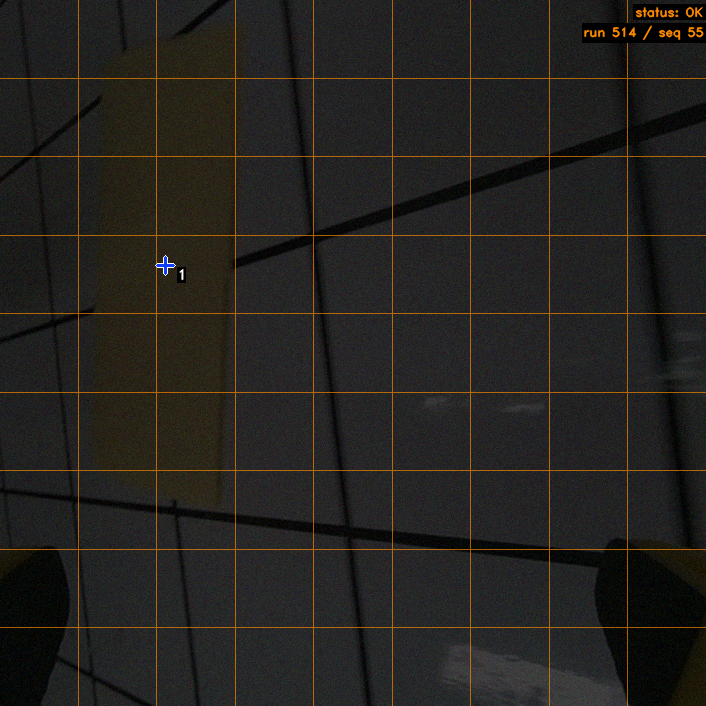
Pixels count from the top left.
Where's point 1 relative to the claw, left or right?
Left.
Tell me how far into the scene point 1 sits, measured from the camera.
25.5 cm.
